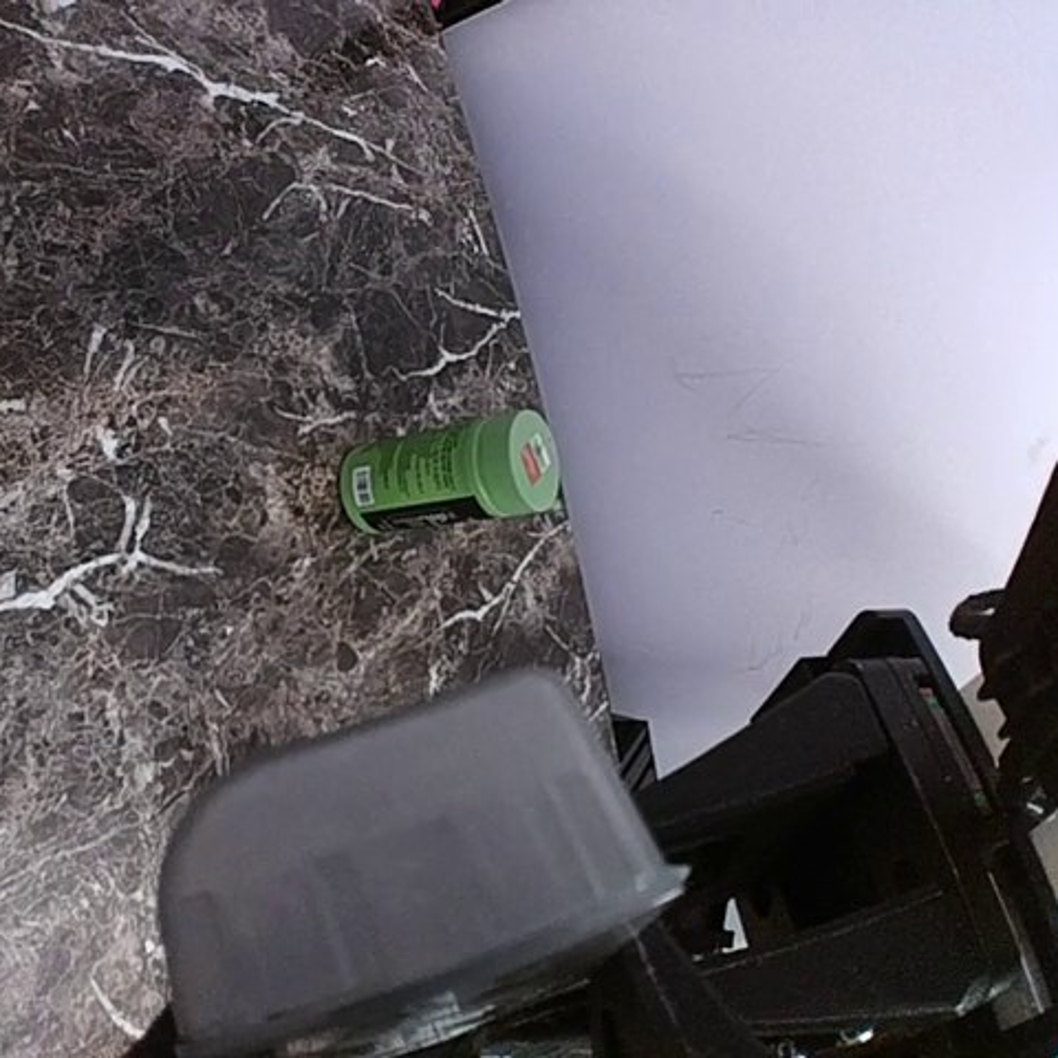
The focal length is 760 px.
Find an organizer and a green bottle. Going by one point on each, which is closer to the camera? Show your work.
Organizer: pixel (404, 862), depth ≈ 5.1 cm
Green bottle: pixel (450, 472), depth ≈ 35.7 cm
Compare the depths: 5.1 < 35.7
Closer: organizer
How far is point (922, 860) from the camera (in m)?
0.102
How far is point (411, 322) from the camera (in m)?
0.472
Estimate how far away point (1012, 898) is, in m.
0.093
